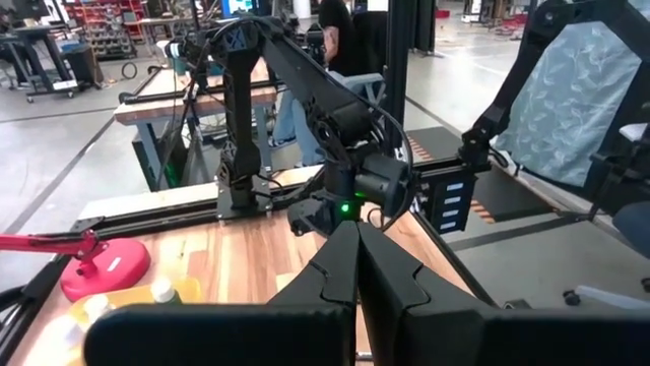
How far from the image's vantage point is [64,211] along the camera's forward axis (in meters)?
2.320

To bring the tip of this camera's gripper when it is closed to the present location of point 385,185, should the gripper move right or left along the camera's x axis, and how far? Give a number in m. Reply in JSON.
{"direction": "right", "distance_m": 0.063}

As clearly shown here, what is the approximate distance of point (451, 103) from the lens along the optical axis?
3557 millimetres

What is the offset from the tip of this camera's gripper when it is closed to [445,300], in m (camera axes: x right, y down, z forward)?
(0.011, 0.002, -0.050)

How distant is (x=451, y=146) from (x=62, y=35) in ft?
17.954

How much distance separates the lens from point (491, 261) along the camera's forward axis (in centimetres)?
174.7

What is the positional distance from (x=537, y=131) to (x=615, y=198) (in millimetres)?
582

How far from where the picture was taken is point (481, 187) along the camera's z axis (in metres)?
2.348

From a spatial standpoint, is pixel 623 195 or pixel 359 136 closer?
pixel 359 136

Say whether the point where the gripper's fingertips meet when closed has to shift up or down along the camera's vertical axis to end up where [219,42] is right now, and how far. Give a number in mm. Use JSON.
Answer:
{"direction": "up", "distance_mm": 242}

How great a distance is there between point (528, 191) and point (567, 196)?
0.222 metres

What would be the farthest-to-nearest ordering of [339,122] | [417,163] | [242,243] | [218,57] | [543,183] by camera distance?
[543,183] > [417,163] > [242,243] > [218,57] > [339,122]

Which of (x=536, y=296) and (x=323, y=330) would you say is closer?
(x=323, y=330)

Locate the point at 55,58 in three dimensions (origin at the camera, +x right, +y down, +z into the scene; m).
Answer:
(-3.831, -1.791, 4.589)

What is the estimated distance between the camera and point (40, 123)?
395.4 cm

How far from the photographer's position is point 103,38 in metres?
4.841

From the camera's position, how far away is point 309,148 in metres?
2.319

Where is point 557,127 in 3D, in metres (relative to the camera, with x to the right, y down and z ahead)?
(1.444, -0.364, 2.045)

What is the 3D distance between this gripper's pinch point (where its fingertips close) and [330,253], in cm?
3.1

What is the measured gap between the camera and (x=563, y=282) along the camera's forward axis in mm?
1604

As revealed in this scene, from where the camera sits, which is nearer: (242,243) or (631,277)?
(242,243)

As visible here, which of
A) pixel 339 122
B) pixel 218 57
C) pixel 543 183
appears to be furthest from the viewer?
pixel 543 183

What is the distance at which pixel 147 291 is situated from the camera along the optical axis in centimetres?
51.2

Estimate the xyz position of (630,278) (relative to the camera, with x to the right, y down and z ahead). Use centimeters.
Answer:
(149.1, 45.4, 160.1)

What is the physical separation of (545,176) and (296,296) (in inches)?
102.43

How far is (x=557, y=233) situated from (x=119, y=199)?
7.114ft

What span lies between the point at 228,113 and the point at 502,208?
2020 mm
